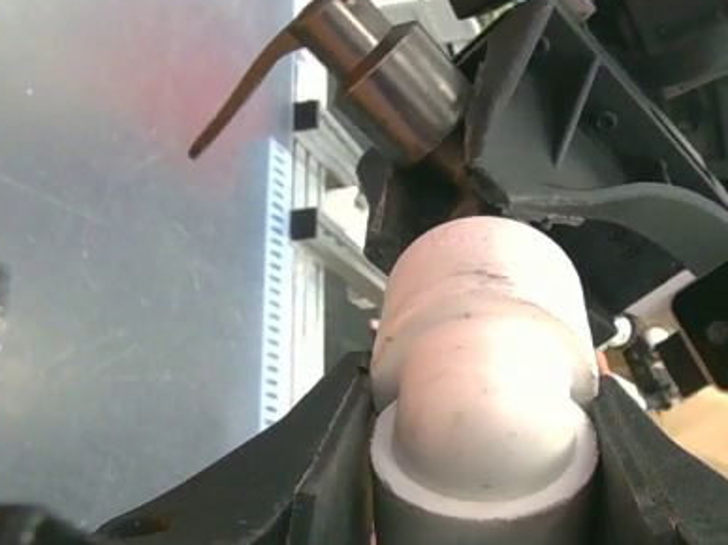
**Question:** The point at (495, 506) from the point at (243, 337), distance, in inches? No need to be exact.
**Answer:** 22

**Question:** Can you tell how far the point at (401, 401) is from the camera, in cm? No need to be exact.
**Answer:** 11

